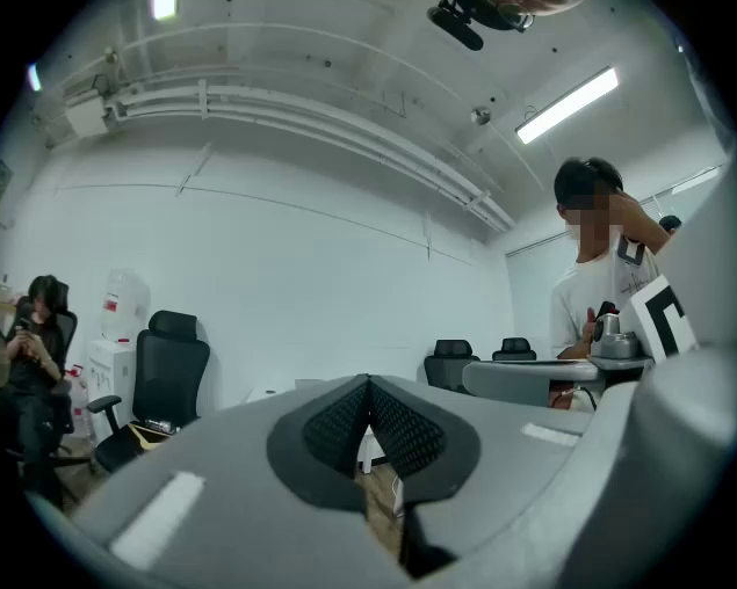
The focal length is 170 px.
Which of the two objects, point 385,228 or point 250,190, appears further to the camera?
point 385,228

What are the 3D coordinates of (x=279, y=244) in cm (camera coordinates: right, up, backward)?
(-68.8, 38.8, -123.5)

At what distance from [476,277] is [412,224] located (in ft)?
4.131

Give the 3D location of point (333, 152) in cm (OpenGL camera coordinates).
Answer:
(-40.2, 163.6, -166.0)

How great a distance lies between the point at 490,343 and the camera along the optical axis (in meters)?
2.173

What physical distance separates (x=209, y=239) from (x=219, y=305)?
1.684 ft

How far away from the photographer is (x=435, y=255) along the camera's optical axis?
1976 millimetres

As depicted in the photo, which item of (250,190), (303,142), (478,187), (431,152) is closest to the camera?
(250,190)

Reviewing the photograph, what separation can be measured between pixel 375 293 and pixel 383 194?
1.192 metres

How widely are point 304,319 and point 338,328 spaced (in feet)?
0.860

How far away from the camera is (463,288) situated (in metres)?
2.101

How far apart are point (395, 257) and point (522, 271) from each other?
2.032 m

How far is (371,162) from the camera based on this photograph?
187.5cm

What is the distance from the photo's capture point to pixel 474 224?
2.652m

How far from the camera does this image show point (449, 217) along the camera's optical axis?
2.324 meters

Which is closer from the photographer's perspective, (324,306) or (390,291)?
(324,306)

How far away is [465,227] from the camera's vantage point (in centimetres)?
248.2

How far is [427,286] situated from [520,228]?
196.8 cm

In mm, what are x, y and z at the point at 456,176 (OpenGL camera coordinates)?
(947, 1264, -1546)

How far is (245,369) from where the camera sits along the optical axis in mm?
977

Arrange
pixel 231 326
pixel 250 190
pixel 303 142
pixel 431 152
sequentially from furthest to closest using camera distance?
pixel 431 152, pixel 303 142, pixel 250 190, pixel 231 326

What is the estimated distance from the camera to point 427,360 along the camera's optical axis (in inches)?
59.30

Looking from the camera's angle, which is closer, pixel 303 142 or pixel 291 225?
pixel 291 225
